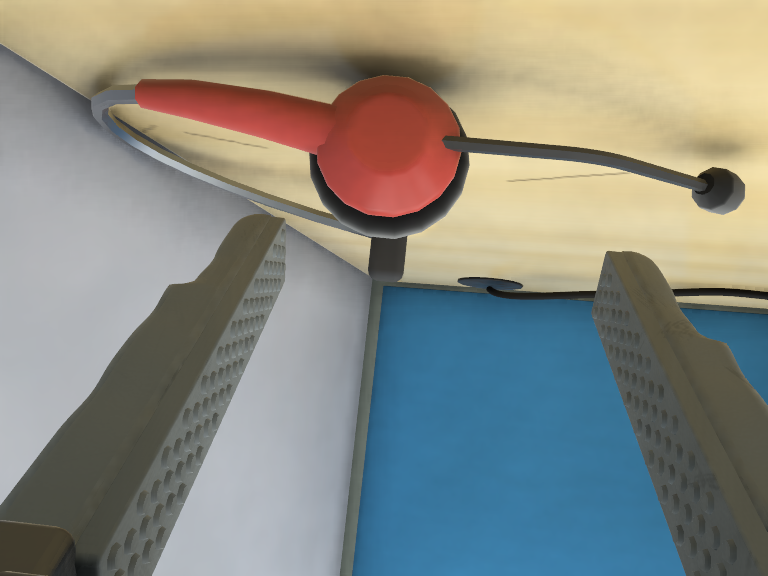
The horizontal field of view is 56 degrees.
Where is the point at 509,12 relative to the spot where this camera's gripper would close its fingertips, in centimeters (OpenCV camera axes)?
(1.9, -6.6, 1.6)

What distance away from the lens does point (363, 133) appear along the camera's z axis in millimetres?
207

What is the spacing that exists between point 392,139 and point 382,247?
0.493ft

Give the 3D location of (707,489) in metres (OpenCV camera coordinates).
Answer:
(0.044, 0.028, 0.098)

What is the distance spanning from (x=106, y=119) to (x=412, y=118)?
0.143m

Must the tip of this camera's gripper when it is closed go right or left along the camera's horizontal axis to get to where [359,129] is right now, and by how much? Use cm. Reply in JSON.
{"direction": "left", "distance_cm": 2.0}

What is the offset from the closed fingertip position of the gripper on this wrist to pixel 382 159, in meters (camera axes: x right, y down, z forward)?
(-0.014, -0.032, 0.039)

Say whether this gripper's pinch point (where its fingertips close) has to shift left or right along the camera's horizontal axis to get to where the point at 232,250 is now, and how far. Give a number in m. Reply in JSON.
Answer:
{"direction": "left", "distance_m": 0.044}

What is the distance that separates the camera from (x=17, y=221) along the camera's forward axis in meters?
0.258

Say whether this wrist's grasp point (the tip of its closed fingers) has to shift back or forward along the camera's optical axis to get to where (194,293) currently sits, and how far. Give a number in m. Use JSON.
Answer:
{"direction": "back", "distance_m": 0.040}

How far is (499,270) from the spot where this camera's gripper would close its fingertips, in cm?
42.0

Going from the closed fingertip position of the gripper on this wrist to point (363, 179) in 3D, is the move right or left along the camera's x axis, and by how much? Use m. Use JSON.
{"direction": "left", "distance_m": 0.019}

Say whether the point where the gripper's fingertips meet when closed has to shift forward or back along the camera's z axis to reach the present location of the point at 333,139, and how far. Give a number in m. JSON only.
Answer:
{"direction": "forward", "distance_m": 0.044}

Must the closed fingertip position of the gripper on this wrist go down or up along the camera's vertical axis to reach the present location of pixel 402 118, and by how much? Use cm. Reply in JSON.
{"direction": "up", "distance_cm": 4.4}

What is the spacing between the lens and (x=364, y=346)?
713mm

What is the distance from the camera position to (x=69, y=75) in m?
0.259

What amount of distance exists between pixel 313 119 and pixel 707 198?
143 mm

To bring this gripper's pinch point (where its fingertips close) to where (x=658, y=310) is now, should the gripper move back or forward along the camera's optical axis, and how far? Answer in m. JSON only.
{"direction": "back", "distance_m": 0.031}

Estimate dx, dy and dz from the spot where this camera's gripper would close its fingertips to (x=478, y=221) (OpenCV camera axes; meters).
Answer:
(0.042, -0.034, 0.250)

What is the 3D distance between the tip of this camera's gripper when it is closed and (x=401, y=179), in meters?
0.048
